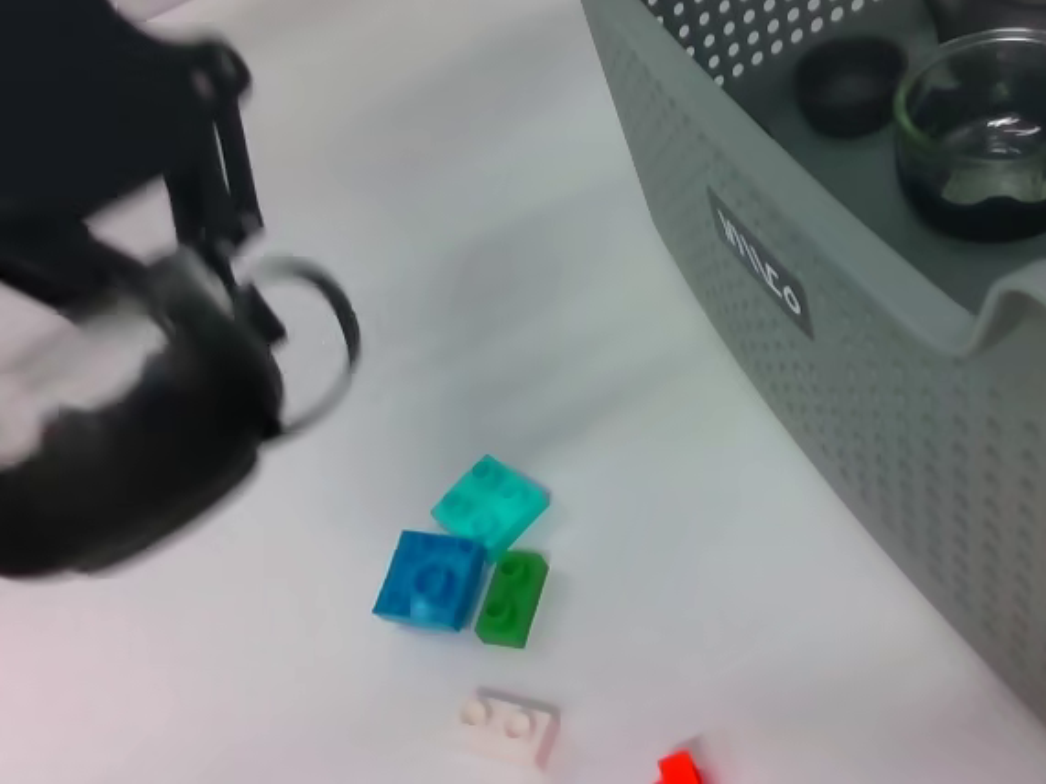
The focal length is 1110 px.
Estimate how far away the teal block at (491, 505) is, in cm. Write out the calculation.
Real size ≈ 3.0 cm
Edges: (462, 536), (520, 475)
Size in pixels = √((520 - 462)² + (536 - 475)²) = 84 px
Distance = focal length · real size / size in pixels = 1110 · 3.0 / 84 = 39.6 cm
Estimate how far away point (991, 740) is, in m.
0.32
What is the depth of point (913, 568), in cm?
33.2
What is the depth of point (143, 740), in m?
0.39
